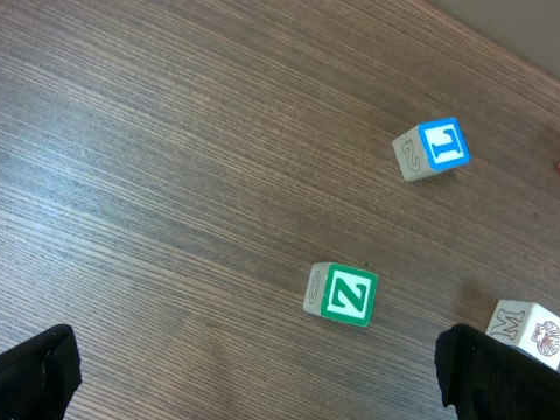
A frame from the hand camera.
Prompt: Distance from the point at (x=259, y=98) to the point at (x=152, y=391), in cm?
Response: 19.1cm

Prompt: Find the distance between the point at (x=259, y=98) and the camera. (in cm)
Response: 25.5cm

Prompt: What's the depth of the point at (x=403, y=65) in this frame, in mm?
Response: 285mm

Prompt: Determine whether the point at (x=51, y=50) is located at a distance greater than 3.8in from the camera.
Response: yes

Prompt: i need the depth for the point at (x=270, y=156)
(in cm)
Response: 24.9cm

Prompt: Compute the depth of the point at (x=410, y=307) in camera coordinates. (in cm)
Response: 25.2cm

